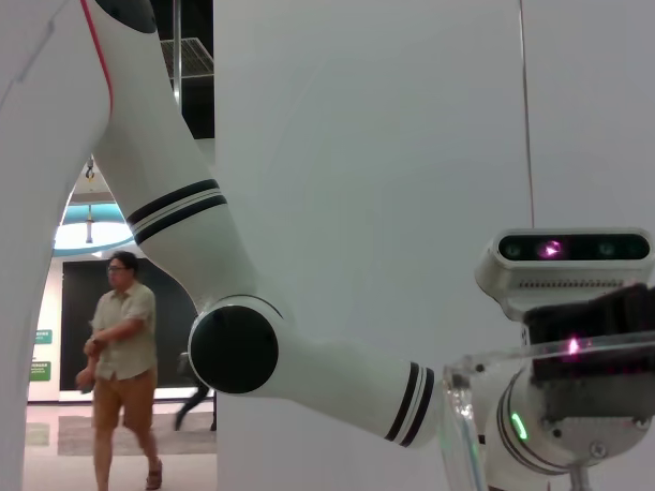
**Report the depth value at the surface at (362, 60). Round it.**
Roughly 76 centimetres.

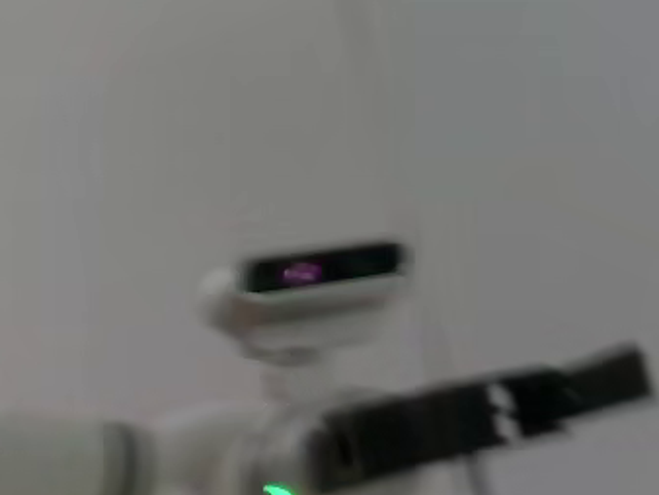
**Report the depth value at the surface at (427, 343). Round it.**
Roughly 80 centimetres.

